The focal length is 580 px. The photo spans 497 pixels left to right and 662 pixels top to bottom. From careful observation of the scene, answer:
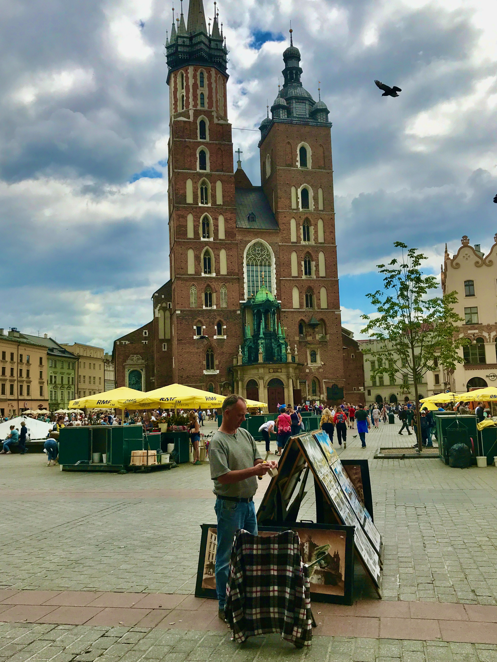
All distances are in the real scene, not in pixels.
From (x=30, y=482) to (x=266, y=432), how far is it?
7.31m

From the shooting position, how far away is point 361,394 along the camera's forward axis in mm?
59594

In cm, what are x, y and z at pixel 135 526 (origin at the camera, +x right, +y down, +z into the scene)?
(-164, 283, 844)

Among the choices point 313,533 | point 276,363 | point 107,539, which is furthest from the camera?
point 276,363

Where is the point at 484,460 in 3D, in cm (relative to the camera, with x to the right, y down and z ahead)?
(591, 325, 1459)

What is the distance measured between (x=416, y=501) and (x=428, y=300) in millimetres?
11058

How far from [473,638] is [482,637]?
0.07 m

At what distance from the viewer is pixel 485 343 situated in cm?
4703

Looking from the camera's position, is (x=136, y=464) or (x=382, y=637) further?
(x=136, y=464)

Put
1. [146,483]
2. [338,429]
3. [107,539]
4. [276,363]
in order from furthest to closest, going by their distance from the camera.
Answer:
[276,363]
[338,429]
[146,483]
[107,539]

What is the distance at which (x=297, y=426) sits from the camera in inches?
817

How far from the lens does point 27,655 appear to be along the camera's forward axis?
407 cm

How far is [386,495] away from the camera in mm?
10789

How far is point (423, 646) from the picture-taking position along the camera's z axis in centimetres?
405

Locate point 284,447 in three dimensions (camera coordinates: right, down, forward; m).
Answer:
(0.33, 1.07, 5.34)

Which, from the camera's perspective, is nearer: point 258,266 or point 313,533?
point 313,533

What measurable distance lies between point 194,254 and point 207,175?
7.67 meters

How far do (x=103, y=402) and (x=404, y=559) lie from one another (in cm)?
1478

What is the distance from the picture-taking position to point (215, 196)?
2141 inches

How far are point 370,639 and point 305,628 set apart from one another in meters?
0.49

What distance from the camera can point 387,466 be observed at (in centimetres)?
1558

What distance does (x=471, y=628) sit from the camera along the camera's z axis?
171 inches

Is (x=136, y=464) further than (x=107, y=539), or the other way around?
(x=136, y=464)
